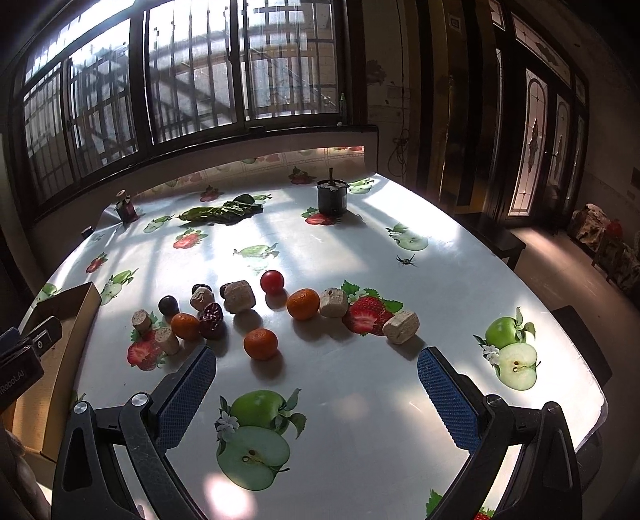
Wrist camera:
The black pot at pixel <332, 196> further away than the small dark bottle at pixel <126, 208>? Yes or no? No.
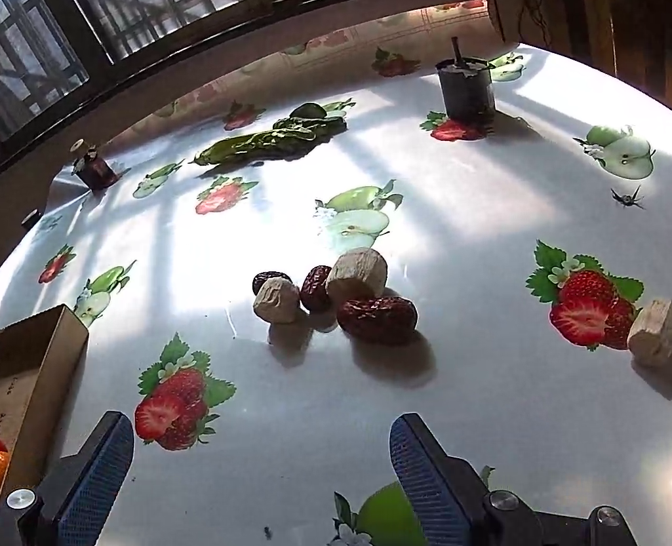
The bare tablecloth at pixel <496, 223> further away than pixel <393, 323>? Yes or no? Yes.
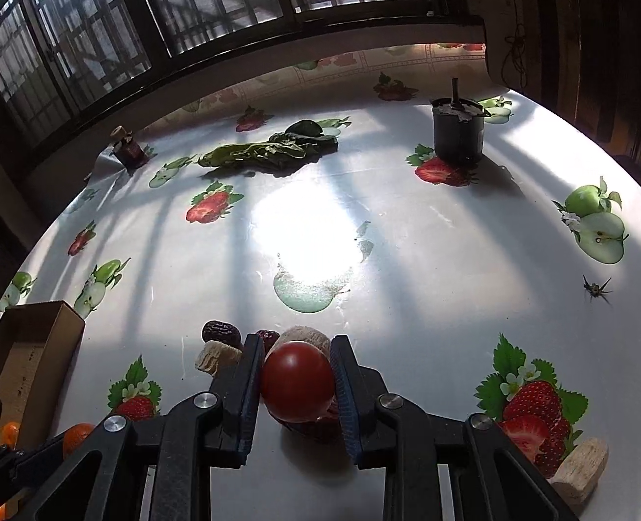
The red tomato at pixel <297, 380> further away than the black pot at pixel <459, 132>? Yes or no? No.
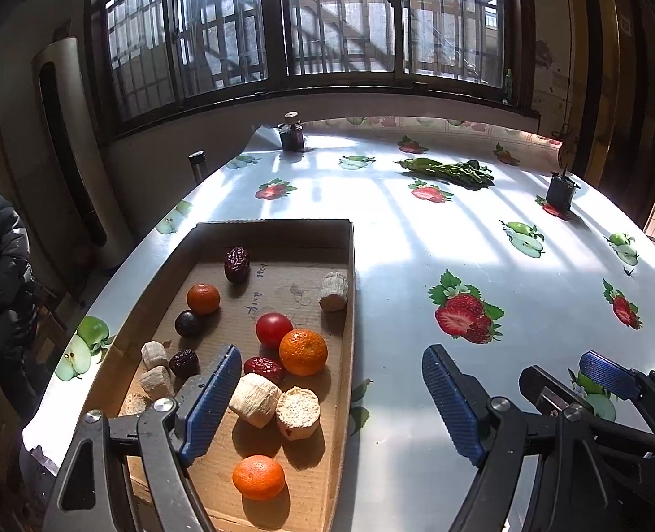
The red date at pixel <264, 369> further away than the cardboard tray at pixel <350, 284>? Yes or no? No.
